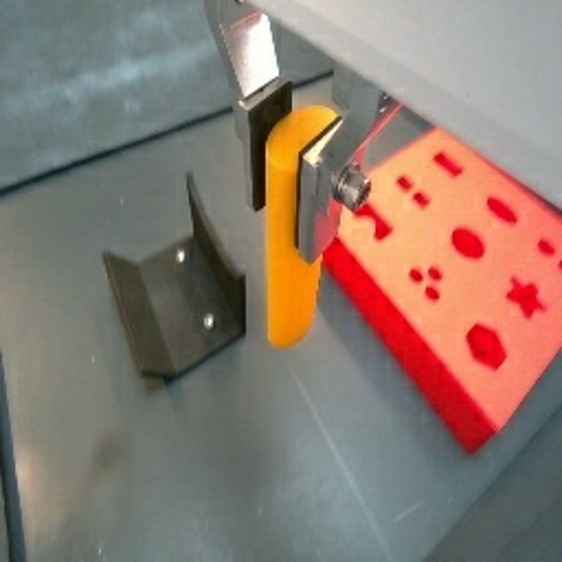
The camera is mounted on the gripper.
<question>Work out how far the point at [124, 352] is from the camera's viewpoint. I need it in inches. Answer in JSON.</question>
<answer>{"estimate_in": 13.5}</answer>
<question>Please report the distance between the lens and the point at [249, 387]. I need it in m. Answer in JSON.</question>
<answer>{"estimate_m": 0.332}</answer>
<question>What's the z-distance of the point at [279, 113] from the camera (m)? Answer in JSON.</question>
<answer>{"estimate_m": 0.140}</answer>
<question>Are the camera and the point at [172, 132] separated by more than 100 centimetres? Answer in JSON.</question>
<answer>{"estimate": false}</answer>
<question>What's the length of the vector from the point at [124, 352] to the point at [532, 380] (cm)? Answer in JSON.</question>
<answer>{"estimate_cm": 37.7}</answer>
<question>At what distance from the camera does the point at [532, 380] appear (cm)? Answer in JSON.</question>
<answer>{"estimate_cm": 29.3}</answer>
